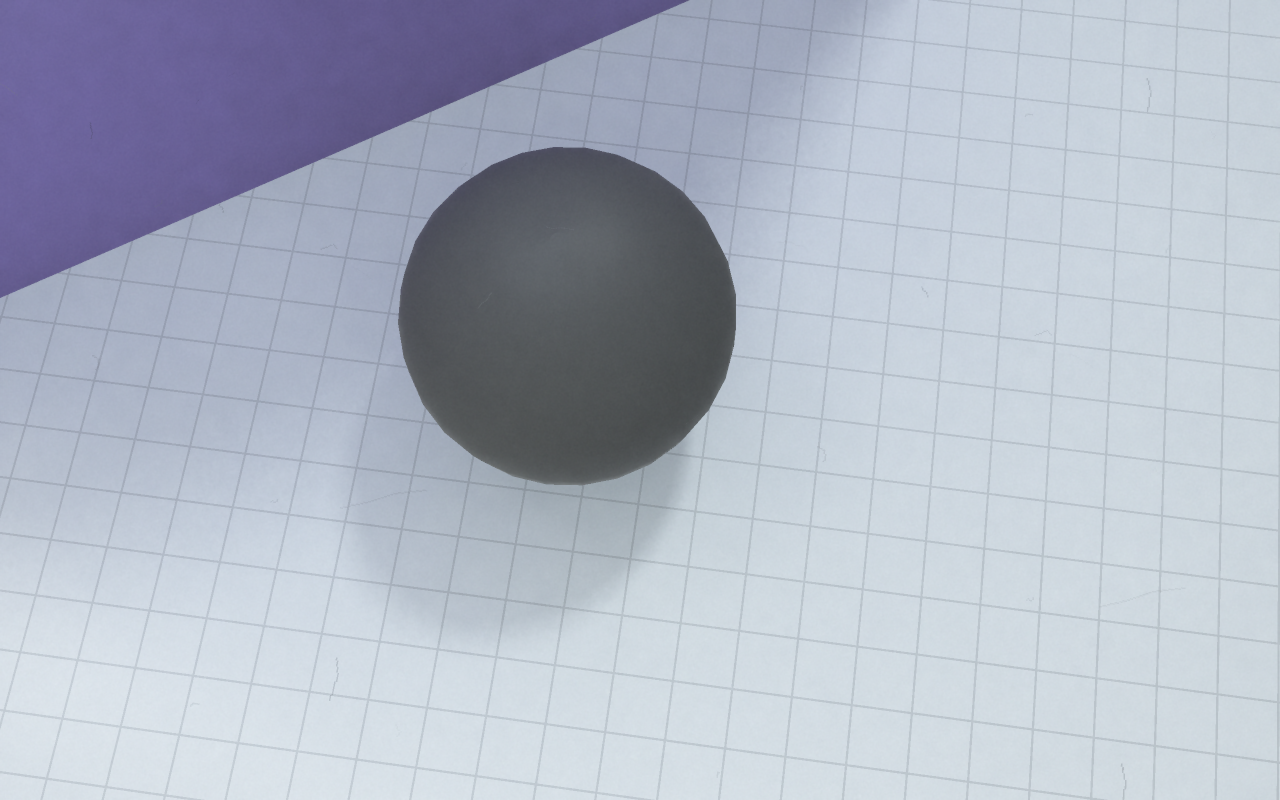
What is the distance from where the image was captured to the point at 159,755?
13.69 inches

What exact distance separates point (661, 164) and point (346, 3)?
0.269 feet

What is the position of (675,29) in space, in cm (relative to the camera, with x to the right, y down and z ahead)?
(0.8, -8.7, 40.8)

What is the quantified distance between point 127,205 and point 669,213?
128mm

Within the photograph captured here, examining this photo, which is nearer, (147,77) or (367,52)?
(147,77)

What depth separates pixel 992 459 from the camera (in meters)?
0.369

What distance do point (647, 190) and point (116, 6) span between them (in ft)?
0.340

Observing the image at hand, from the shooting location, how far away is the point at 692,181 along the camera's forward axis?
1.292 feet

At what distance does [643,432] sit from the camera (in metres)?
0.326

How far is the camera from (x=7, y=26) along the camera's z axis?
1.023 ft

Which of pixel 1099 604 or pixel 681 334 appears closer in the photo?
pixel 681 334

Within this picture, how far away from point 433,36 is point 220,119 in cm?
4.9

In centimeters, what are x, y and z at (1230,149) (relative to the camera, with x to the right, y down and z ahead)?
(13.4, -5.7, 39.5)

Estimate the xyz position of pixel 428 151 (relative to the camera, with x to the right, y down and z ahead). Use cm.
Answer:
(-4.8, -5.7, 39.7)

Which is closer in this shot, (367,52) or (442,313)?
(442,313)

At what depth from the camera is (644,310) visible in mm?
315

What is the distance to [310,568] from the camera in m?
0.362

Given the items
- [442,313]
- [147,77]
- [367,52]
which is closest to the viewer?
[442,313]

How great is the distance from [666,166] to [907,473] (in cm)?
8.9

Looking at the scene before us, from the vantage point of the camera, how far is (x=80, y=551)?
0.363 m

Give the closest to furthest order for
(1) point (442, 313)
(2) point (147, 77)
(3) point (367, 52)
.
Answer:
(1) point (442, 313), (2) point (147, 77), (3) point (367, 52)

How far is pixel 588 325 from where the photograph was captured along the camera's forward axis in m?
0.312

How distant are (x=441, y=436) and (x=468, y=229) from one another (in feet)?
0.214
